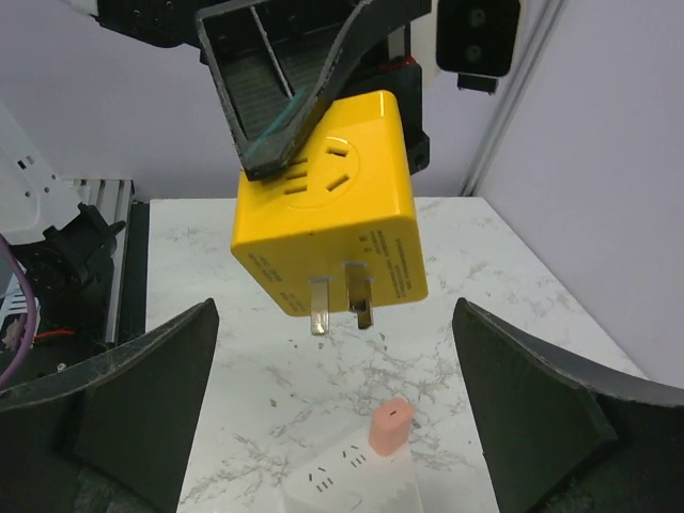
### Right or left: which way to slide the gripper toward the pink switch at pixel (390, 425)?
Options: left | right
right

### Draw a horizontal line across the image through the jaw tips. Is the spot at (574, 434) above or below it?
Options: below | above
below

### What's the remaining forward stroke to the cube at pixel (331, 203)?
1.5cm

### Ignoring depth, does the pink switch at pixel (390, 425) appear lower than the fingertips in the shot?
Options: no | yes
yes

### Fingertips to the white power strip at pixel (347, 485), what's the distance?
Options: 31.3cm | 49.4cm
31.3cm

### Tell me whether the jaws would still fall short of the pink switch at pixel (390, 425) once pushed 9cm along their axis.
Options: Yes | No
No

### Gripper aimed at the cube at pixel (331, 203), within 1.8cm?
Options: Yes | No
No

